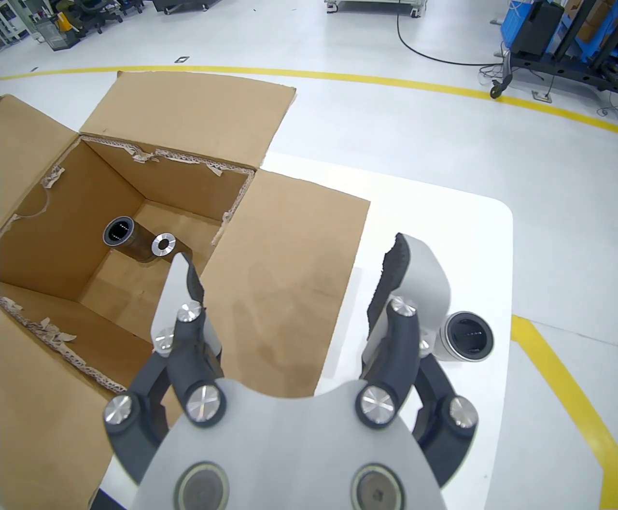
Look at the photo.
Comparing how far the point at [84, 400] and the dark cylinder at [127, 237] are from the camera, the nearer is the point at [84, 400].
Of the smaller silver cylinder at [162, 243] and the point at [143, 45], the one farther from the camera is the point at [143, 45].
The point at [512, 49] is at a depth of 125.1 cm.
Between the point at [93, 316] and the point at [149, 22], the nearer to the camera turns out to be the point at [93, 316].
